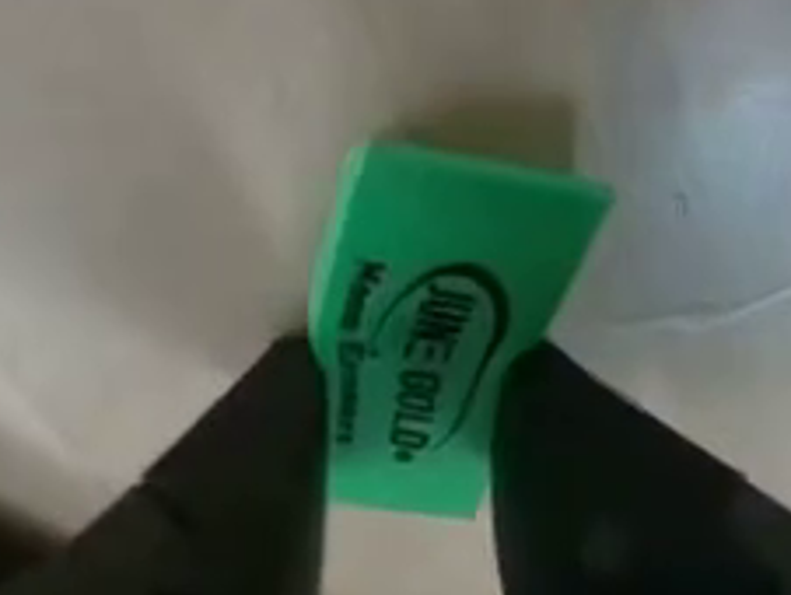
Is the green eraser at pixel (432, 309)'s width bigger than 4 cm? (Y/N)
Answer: N.
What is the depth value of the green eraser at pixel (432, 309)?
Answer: Somewhere near 93 mm.
